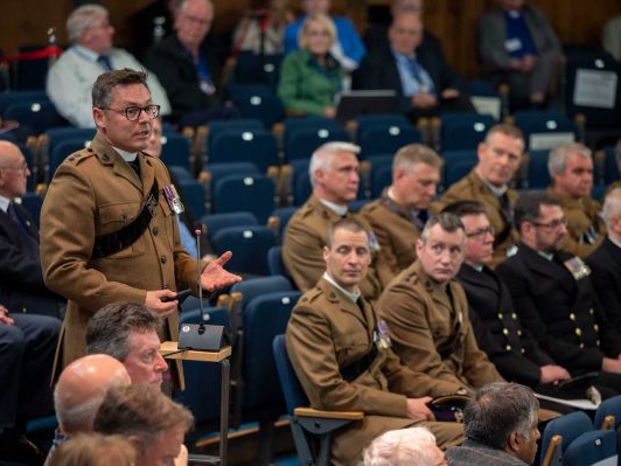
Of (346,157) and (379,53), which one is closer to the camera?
(346,157)

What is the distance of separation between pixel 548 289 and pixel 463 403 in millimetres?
2024

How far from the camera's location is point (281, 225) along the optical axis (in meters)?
12.3

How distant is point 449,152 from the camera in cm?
1520

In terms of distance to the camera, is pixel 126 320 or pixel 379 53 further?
pixel 379 53

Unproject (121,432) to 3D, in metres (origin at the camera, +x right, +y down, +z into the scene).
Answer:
(-0.39, 0.41, 5.27)

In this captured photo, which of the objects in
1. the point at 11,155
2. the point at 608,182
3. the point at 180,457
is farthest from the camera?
the point at 608,182

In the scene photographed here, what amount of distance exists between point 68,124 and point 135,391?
29.4ft

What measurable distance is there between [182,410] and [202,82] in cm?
1073

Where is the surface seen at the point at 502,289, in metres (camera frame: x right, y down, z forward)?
(0.81, 0.24, 10.90)

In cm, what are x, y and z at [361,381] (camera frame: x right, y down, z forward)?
(19, 54, 940)

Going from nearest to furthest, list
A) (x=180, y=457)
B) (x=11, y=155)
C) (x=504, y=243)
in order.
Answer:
(x=180, y=457), (x=11, y=155), (x=504, y=243)

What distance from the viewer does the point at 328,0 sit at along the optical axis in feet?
60.6

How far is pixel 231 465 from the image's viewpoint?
33.7 ft

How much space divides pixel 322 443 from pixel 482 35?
1054 cm

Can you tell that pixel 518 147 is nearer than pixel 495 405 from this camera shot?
No

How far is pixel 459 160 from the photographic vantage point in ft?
48.8

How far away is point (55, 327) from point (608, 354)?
320 centimetres

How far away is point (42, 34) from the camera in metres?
18.0

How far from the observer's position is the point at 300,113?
53.9ft

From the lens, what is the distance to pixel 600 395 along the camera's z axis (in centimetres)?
1061

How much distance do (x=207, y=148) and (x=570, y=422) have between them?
583cm

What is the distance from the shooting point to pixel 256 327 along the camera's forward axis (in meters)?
10.1
